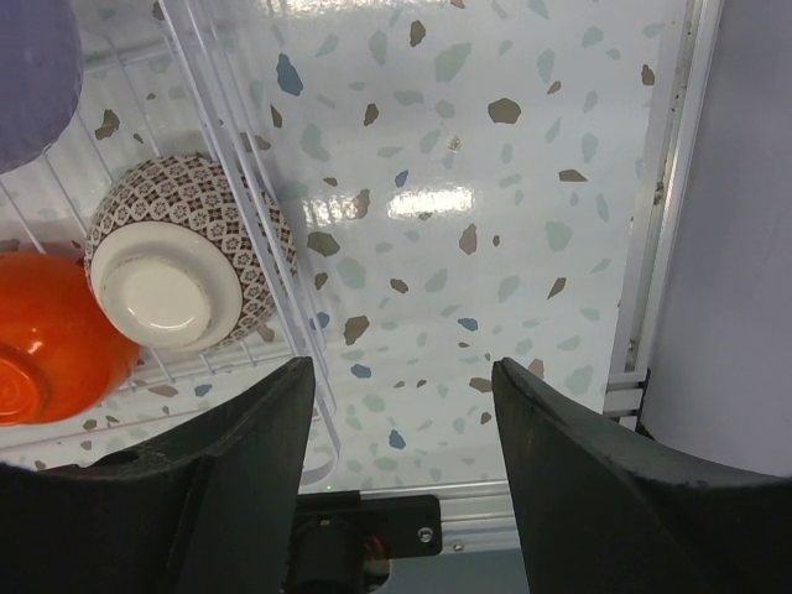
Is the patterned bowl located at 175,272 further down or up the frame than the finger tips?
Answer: up
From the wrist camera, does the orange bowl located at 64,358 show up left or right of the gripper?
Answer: left
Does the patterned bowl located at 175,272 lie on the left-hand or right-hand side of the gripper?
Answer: left
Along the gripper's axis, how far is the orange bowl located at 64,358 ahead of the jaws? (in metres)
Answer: 0.065 metres
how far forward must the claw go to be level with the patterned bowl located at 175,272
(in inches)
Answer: 3.0 inches
